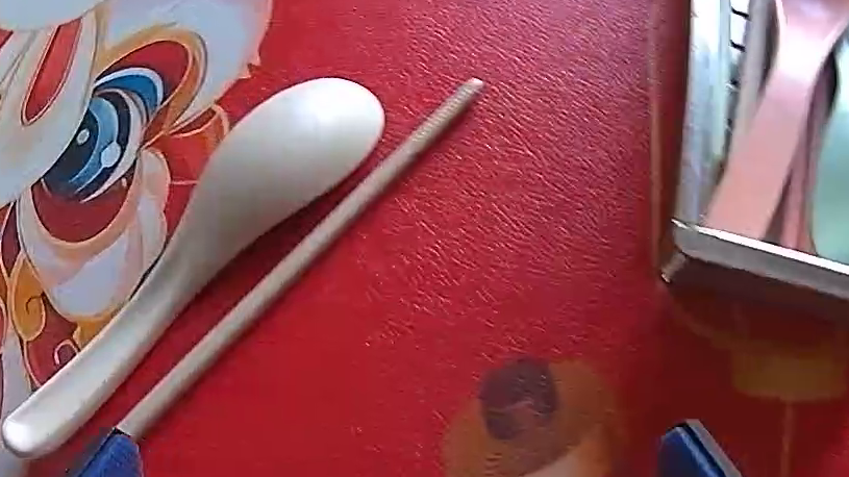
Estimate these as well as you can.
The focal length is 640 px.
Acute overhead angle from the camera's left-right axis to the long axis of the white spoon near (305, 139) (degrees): 45
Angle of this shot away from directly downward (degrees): 20
